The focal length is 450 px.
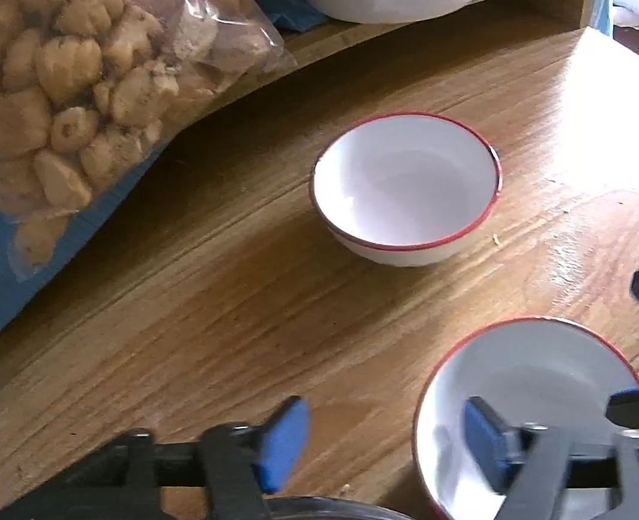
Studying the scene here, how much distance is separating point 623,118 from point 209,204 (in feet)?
0.910

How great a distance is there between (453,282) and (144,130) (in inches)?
6.16

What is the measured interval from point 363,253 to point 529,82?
0.644 feet

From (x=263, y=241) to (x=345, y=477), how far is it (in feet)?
0.430

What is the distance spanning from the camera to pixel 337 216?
0.676 ft

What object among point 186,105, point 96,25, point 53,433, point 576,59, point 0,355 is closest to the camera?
point 96,25

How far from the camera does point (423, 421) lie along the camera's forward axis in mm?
142

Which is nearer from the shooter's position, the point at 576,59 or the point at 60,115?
the point at 60,115

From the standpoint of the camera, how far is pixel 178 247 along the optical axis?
25.9 centimetres

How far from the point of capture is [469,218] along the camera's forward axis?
7.86 inches

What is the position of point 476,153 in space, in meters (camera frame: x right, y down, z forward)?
(0.075, -0.053, 0.206)

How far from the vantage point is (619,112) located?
0.245 metres

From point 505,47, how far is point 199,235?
267 mm

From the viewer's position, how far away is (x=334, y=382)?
19.3 cm

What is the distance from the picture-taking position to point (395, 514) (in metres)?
0.132

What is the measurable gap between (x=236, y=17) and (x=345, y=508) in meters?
0.204

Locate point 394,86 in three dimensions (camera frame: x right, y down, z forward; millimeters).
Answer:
(50, -123, 298)

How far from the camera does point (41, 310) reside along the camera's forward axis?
26.3cm

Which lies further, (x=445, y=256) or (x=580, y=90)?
(x=580, y=90)

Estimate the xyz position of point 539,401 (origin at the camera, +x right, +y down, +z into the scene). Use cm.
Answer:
(8.3, 5.3, 15.0)

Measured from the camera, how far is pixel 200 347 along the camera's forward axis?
0.719 ft

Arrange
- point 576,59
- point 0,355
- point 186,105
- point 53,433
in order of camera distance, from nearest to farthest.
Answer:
point 186,105 < point 53,433 < point 0,355 < point 576,59

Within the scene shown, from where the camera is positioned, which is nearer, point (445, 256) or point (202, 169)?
point (445, 256)
